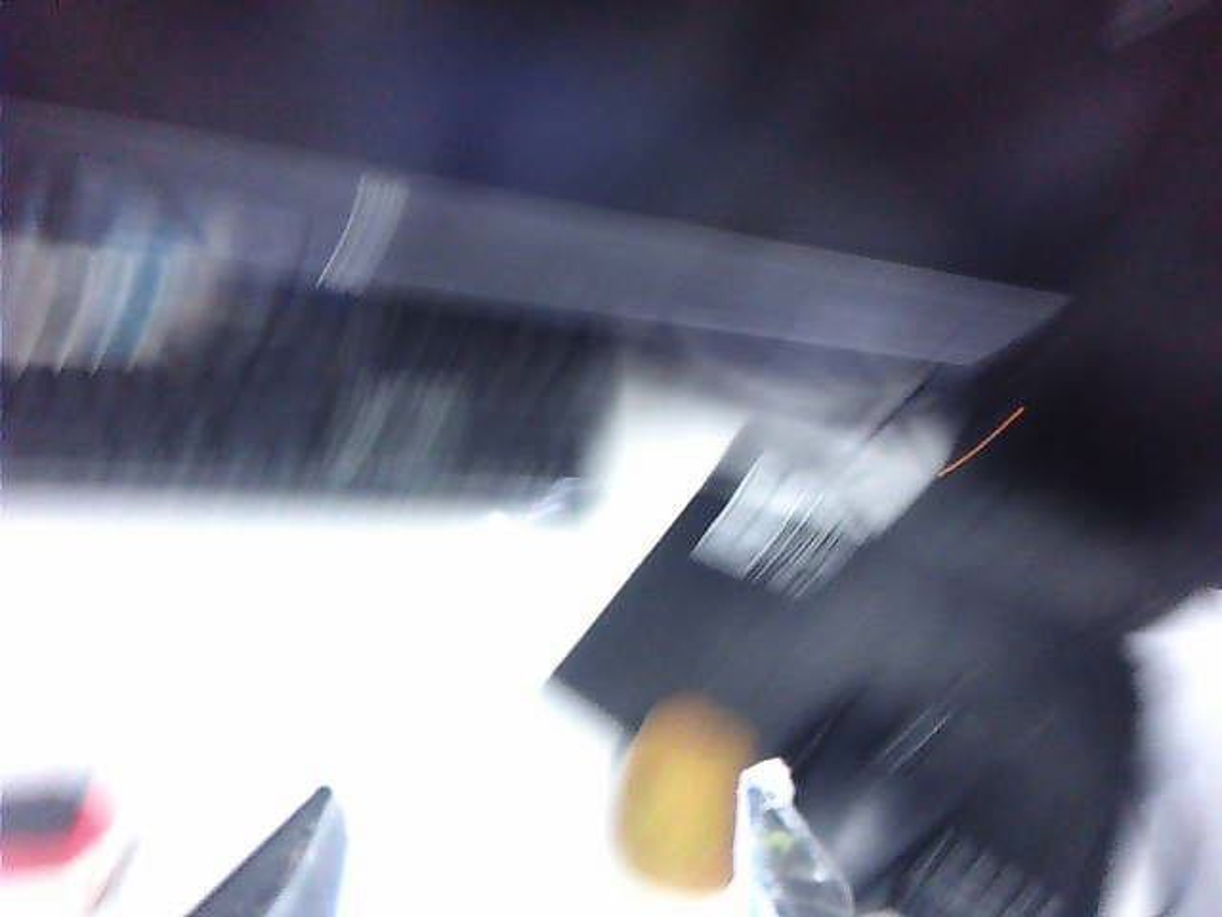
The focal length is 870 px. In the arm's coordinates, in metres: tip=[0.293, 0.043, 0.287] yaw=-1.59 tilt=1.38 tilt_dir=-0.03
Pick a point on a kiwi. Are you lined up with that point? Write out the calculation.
Kiwi: at (676, 793)
Where the gripper would land if lowered vertically: below the picture
Gap right in the picture ≈ 0.046 m
Gap up in the picture ≈ 0.105 m
Picture right, in the arm's axes = (cos(yaw), sin(yaw)) = (cos(-1.59), sin(-1.59)) = (-0.019, -1.000)
Picture up, in the arm's axes = (-sin(yaw), cos(yaw)) = (1.000, -0.019)
Move = gap right × picture right + gap up × picture up = 0.046 × (-0.019, -1.000) + 0.105 × (1.000, -0.019) = (0.104, -0.048) m
Target = tip + move = (0.293, 0.043) + (0.104, -0.048) = (0.397, -0.005) m
Length of the move = √(0.104² + (-0.048)²) = 0.115 m
Lined up (within 0.02 m)? 0.115 ≥ 0.02, so no
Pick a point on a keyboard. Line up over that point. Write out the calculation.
Keyboard: at (287, 411)
Where the gripper would land if lowered vertically: below the picture
Gap right in the picture ≈ -0.154 m
Gap up in the picture ≈ 0.300 m
Picture right, in the arm's axes = (cos(yaw), sin(yaw)) = (cos(-1.59), sin(-1.59)) = (-0.019, -1.000)
Picture up, in the arm's axes = (-sin(yaw), cos(yaw)) = (1.000, -0.019)
Move = gap right × picture right + gap up × picture up = -0.154 × (-0.019, -1.000) + 0.300 × (1.000, -0.019) = (0.303, 0.148) m
Target = tip + move = (0.293, 0.043) + (0.303, 0.148) = (0.596, 0.191) m
Length of the move = √(0.303² + 0.148²) = 0.337 m
Lined up before moving (within 0.02 m)? 0.337 ≥ 0.02, so no
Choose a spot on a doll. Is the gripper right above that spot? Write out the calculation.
Doll: at (48, 812)
Where the gripper would land if lowered vertically: below the picture
Gap right in the picture ≈ -0.173 m
Gap up in the picture ≈ 0.087 m
Picture right, in the arm's axes = (cos(yaw), sin(yaw)) = (cos(-1.59), sin(-1.59)) = (-0.019, -1.000)
Picture up, in the arm's axes = (-sin(yaw), cos(yaw)) = (1.000, -0.019)
Move = gap right × picture right + gap up × picture up = -0.173 × (-0.019, -1.000) + 0.087 × (1.000, -0.019) = (0.090, 0.171) m
Target = tip + move = (0.293, 0.043) + (0.090, 0.171) = (0.383, 0.214) m
Length of the move = √(0.090² + 0.171²) = 0.193 m
Lined up (within 0.02 m)? 0.193 ≥ 0.02, so no
